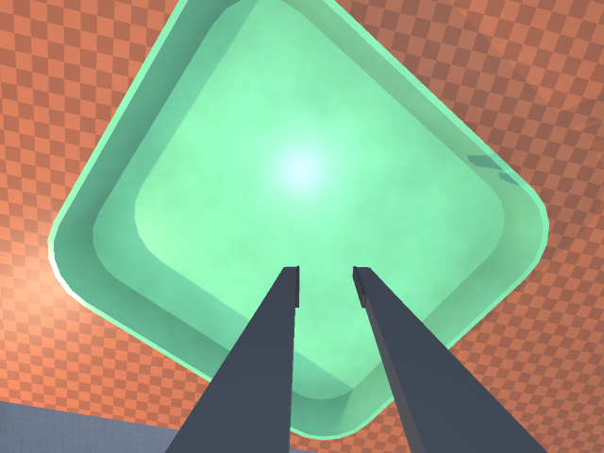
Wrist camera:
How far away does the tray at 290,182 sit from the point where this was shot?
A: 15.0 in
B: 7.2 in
B

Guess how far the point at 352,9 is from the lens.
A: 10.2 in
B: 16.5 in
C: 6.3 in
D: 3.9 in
C

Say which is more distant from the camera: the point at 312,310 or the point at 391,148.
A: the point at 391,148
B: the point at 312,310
B

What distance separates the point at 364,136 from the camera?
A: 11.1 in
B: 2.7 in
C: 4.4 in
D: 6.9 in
D

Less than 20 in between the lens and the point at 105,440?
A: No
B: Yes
A

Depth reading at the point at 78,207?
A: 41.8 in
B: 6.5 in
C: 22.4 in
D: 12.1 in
B

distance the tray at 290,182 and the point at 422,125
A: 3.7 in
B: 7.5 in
A

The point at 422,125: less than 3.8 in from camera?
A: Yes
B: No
B

